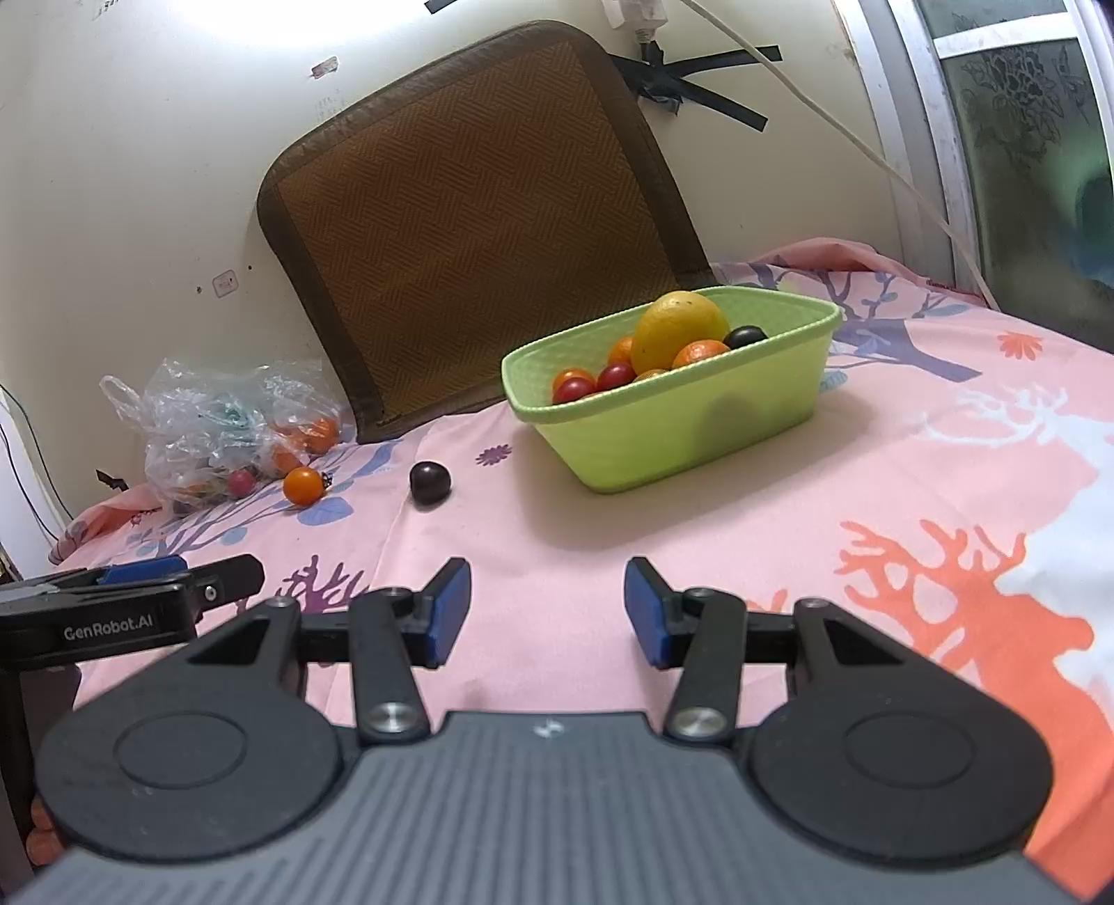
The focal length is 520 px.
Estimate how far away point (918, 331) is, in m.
0.274
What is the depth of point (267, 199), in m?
0.436
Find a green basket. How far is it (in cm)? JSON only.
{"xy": [624, 438], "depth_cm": 22.0}
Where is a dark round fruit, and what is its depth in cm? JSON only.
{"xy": [431, 482], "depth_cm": 29.3}
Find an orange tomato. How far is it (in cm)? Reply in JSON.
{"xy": [617, 356], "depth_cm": 33.3}
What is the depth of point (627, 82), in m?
0.402
